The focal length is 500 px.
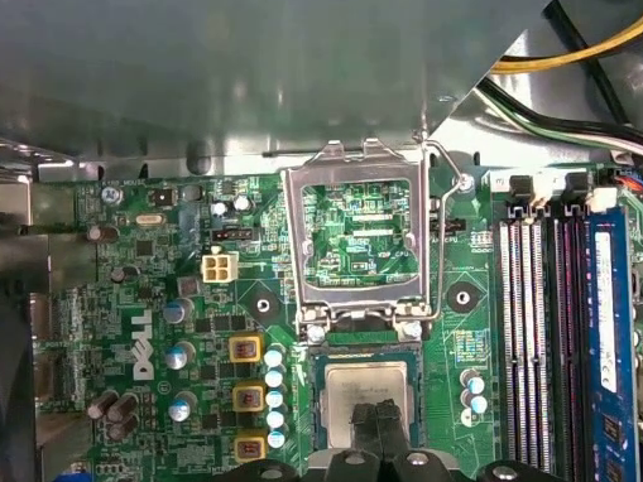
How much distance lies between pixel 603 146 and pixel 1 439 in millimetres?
216

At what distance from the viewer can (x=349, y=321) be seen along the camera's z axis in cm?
18.7

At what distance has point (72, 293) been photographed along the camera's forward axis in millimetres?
195

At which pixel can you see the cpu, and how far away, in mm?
(351,386), 184 mm

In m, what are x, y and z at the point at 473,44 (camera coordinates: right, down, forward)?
(0.026, -0.034, 0.084)

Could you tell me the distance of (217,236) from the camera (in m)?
0.183

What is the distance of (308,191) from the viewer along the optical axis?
0.623 feet

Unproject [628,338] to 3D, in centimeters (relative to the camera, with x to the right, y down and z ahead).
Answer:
(9.8, 3.1, 15.4)

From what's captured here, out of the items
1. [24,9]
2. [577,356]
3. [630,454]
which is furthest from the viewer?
[577,356]

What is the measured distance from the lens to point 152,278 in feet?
0.636

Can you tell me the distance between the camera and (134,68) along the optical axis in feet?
0.307

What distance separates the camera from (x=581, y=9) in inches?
7.64

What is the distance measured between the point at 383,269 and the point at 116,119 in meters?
0.105

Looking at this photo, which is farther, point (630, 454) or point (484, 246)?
point (484, 246)

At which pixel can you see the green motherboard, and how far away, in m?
(148, 284), 0.194 m

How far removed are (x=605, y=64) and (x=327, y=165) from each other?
12.7 cm

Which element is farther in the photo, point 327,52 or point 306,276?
point 306,276

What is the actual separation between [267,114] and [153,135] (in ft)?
0.148

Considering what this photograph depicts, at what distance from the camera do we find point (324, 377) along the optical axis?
18.5 centimetres
